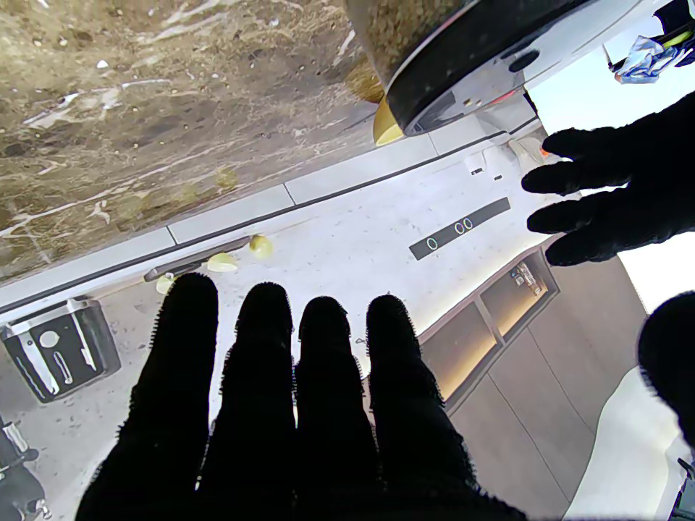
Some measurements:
Query: Say the depth of point (84, 354). Measure in centimeters.
Result: approximately 51.2 centimetres
Query: Tell me how far it is between point (84, 354) and point (274, 64). Measure in centimeters.
Result: approximately 47.0 centimetres
Query: Farther one, point (274, 64) or point (135, 84)?
Result: point (274, 64)
Query: Depth of point (579, 326) from the viewer? Measure in centimeters.
Result: approximately 110.2 centimetres
Query: What's the spatial distance between point (135, 84) and point (107, 363)? Measure in centimeters.
Result: approximately 44.9 centimetres
Query: Guess how far point (599, 273) is from the lens. Measure in centimeters.
Result: approximately 127.5 centimetres
Query: What's the z-distance of point (107, 363) from the camera? Measure in centimeters.
Result: approximately 52.0 centimetres
